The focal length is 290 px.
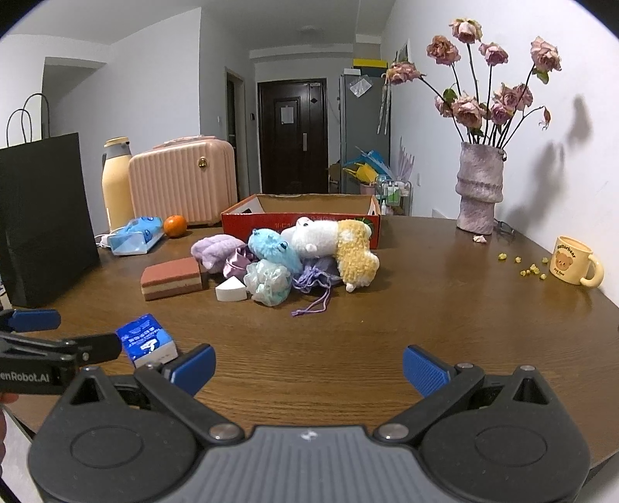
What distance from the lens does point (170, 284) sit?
404mm

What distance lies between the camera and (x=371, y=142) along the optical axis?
288.0 cm

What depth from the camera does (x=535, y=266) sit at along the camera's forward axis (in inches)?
18.03

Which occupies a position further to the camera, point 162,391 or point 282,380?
point 282,380

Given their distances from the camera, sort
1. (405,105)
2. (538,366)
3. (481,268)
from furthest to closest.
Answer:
1. (405,105)
2. (481,268)
3. (538,366)

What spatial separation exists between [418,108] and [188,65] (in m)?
2.297

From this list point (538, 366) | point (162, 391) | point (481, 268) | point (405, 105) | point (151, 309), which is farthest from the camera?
point (405, 105)

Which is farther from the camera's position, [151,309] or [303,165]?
[303,165]

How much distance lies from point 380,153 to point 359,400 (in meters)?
3.169

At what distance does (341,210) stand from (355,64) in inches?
115.75

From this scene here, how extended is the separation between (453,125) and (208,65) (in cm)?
272.6

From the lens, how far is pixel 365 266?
0.397 metres

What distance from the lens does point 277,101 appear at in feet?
13.918

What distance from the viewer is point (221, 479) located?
4.0 cm

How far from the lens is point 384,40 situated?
2.436 m

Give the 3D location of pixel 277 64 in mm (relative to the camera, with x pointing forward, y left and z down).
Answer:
(3864, 558, -3650)

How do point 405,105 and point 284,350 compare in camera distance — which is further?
point 405,105

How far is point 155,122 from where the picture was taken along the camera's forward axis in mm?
2446

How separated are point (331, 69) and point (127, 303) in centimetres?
500.9

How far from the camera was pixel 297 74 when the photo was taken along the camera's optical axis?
12.977 feet

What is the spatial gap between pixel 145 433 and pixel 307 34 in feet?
15.079

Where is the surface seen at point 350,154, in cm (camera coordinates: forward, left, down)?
(295.1, -44.3, -138.4)

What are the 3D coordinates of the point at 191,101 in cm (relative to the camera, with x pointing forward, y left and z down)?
(235.9, 121.8, -182.6)
